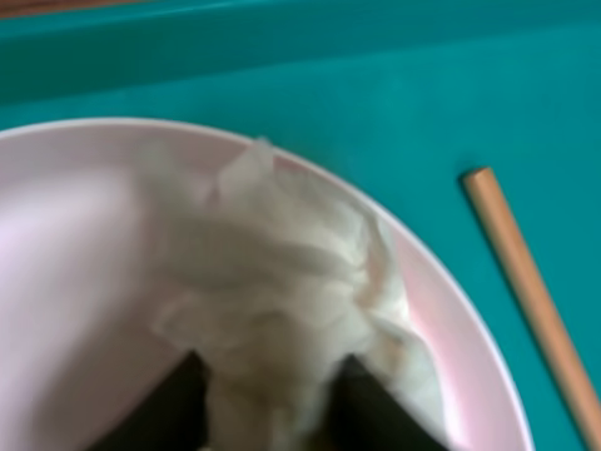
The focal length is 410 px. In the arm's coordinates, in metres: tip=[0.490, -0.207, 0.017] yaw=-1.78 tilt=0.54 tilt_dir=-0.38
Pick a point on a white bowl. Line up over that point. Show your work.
White bowl: at (18, 356)
Spot straight below the gripper: (270, 370)
Offset right in the image ≈ -0.064 m
Offset up in the image ≈ 0.001 m
Image right, in the arm's axes = (cos(yaw), sin(yaw)) = (cos(-1.78), sin(-1.78)) = (-0.208, -0.978)
Image up, in the arm's axes = (-sin(yaw), cos(yaw)) = (0.978, -0.208)
Move = offset right × image right + offset up × image up = -0.064 × (-0.208, -0.978) + 0.001 × (0.978, -0.208) = (0.014, 0.062) m
Target = tip + move = (0.490, -0.207) + (0.014, 0.062) = (0.504, -0.145) m
Length of the move = √(0.014² + 0.062²) = 0.064 m
Lined up to begin with (within 0.02 m)? 0.064 ≥ 0.02, so no
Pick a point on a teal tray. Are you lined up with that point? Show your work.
Teal tray: at (411, 89)
Spot straight below the gripper: (270, 370)
Offset right in the image ≈ 0.043 m
Offset up in the image ≈ 0.077 m
Image right, in the arm's axes = (cos(yaw), sin(yaw)) = (cos(-1.78), sin(-1.78)) = (-0.208, -0.978)
Image up, in the arm's axes = (-sin(yaw), cos(yaw)) = (0.978, -0.208)
Move = offset right × image right + offset up × image up = 0.043 × (-0.208, -0.978) + 0.077 × (0.978, -0.208) = (0.066, -0.058) m
Target = tip + move = (0.490, -0.207) + (0.066, -0.058) = (0.556, -0.265) m
Length of the move = √(0.066² + (-0.058)²) = 0.088 m
Lined up (within 0.02 m)? 0.088 ≥ 0.02, so no
